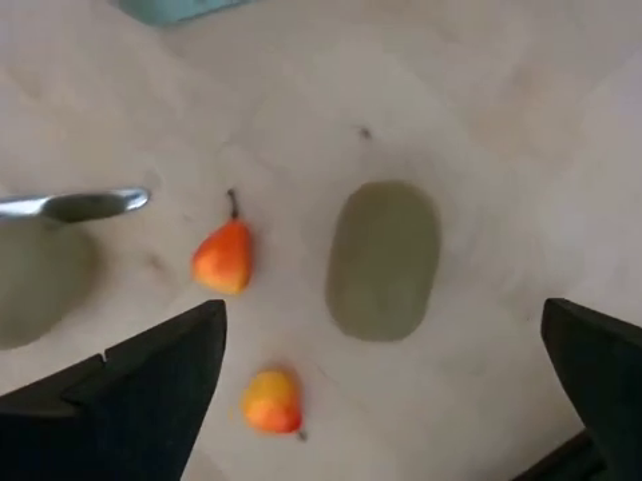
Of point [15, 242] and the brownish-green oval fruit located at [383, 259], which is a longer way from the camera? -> point [15, 242]
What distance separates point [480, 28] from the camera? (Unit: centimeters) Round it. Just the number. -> 19
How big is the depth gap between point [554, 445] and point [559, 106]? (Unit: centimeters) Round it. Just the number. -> 3
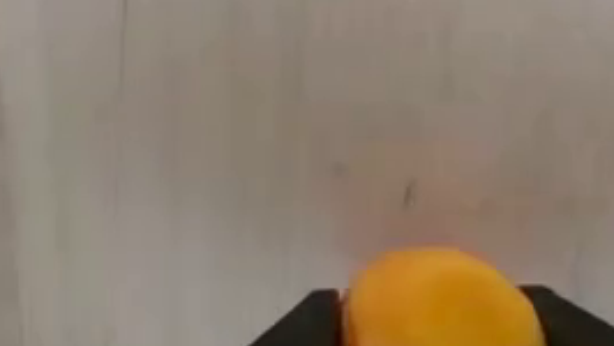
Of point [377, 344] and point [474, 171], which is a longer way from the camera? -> point [474, 171]
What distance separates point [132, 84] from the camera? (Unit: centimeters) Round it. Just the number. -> 12
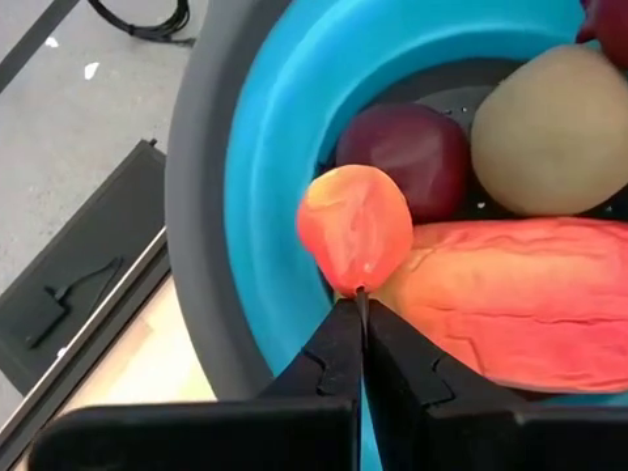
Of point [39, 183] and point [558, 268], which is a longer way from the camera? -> point [39, 183]
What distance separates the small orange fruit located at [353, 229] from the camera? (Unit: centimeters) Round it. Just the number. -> 10
